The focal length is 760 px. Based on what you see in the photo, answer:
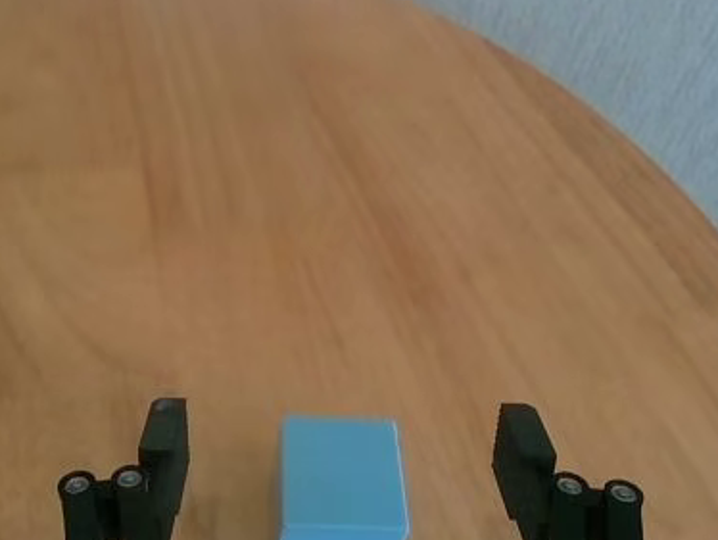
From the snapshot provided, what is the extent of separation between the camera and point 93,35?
36.4 centimetres

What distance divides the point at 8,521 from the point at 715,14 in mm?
438

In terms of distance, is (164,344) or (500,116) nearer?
(164,344)

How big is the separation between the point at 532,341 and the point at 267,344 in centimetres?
9.2

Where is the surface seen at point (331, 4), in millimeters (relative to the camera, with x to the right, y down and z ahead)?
(-16, -151, 422)

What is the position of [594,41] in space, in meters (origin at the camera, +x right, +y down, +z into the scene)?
(0.142, -0.139, 0.463)

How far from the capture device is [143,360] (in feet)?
0.775

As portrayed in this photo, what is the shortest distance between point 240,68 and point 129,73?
2.13 inches

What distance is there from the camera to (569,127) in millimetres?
368

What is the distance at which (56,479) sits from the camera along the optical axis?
0.205 meters

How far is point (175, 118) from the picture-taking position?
12.85 inches

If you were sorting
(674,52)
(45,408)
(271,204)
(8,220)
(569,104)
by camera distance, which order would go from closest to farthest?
(45,408)
(8,220)
(271,204)
(569,104)
(674,52)

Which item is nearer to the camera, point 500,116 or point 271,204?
point 271,204

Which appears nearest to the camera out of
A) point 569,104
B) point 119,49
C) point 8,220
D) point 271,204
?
point 8,220

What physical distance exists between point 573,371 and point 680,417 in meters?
0.035

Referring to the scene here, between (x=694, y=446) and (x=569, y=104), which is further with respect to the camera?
(x=569, y=104)

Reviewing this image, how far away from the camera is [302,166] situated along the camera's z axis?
1.038 ft

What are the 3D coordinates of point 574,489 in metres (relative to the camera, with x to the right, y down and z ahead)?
(0.040, 0.041, 0.148)

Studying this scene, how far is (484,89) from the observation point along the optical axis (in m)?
0.381

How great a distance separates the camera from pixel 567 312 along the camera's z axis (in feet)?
0.926

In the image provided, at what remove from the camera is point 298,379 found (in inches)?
9.51

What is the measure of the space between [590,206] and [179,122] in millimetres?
180

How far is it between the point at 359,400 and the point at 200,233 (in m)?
0.089
